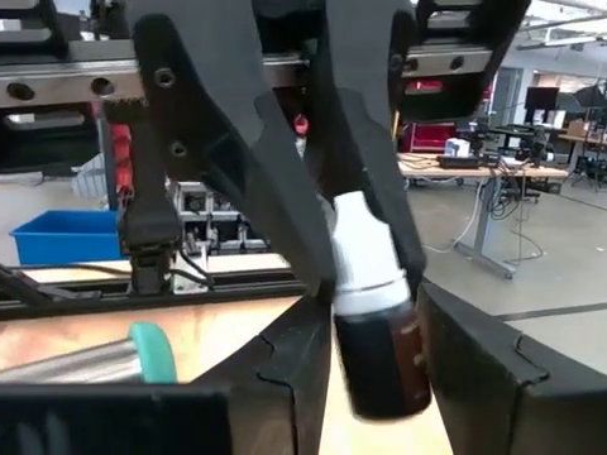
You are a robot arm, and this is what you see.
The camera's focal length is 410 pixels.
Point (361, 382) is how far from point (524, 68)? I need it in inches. ~237 inches
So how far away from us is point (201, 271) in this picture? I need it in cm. Approximately 68 centimeters.
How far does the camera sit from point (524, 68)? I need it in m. Roughly 5.01 meters from the viewpoint.
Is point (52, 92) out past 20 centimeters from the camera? no
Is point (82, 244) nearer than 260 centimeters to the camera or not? yes
